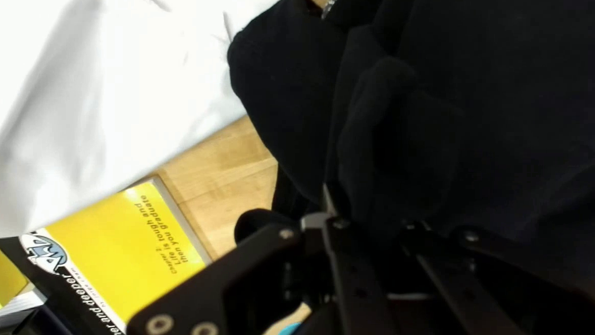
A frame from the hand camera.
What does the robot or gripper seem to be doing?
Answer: Handling black fabric, perhaps a garment
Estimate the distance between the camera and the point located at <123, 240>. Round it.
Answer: 35 centimetres
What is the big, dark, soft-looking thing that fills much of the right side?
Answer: It is a piece of black fabric, possibly clothing.
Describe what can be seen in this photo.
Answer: A black gripper reaches in from the bottom edge, over or against a large piece of black fabric. White cloth or sheet-like material covers the upper left, and a yellow and black printed item lies at the lower left. A patch of light wood surface shows between them.
